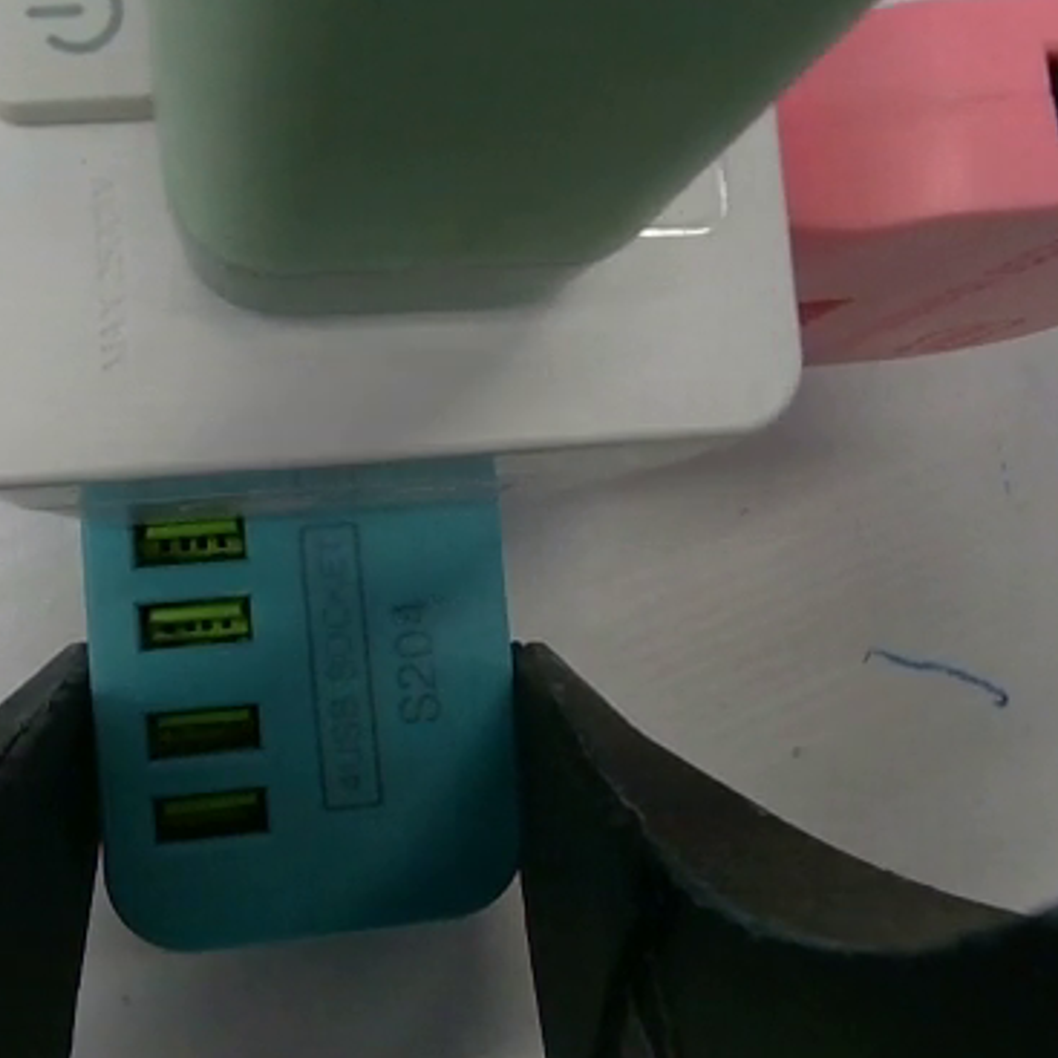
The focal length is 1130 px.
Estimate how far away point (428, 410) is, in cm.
7.3
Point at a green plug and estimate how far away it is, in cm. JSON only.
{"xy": [537, 38], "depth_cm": 4.4}
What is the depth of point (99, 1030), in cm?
15.5
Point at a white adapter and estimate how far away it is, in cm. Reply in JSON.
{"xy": [307, 384], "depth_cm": 7.2}
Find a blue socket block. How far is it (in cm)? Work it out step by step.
Pixel: (307, 730)
Edge pixels: (96, 721), (513, 690)
Size in pixels = sqrt((513 - 96)^2 + (721 - 690)^2) = 418 px
Actual size ≈ 4.8 cm
Distance from the camera = focal length * actual size / size in pixels = 1130 * 4.8 / 418 = 13.0 cm
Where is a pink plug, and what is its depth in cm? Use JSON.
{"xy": [1027, 183], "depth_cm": 8.1}
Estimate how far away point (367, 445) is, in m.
0.073
